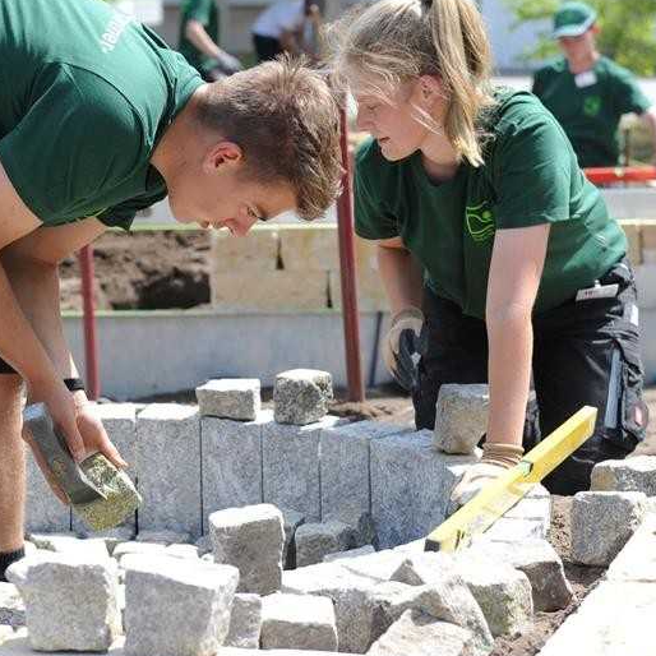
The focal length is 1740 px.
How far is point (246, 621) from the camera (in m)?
2.912
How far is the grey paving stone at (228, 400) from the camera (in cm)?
479.3
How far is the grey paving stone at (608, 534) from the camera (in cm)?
377.1
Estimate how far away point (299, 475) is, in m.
4.746
